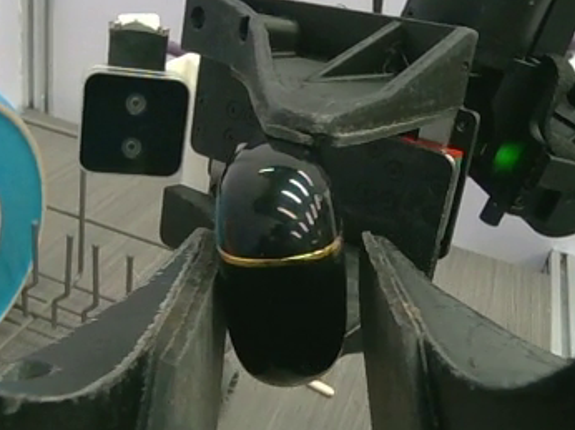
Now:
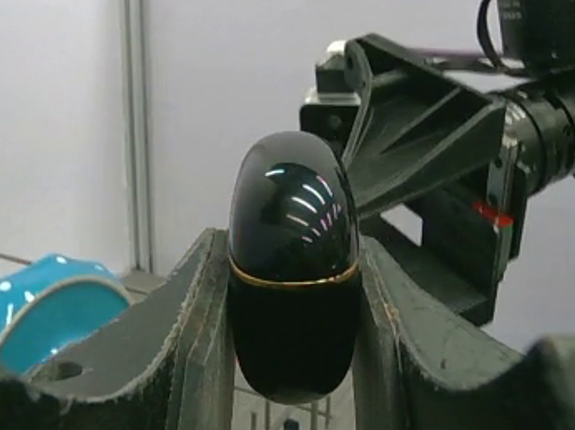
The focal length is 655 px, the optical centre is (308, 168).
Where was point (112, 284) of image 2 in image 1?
[5, 110]
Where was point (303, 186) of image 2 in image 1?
moved
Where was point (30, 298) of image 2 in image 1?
out of view
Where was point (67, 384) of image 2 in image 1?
on the gripper
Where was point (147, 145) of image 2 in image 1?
out of view
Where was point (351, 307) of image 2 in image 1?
on the gripper
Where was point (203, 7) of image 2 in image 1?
out of view
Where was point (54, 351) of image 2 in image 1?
out of view
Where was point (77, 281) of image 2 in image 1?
out of view
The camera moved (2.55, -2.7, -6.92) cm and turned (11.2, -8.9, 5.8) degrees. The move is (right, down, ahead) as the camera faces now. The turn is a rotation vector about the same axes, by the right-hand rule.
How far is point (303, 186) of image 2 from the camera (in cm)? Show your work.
Same point in image 1: it moved, so can't triangulate
Depth: about 11.3 cm
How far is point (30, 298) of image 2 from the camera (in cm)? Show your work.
Same point in image 1: out of view, so can't triangulate
Depth: about 42.6 cm
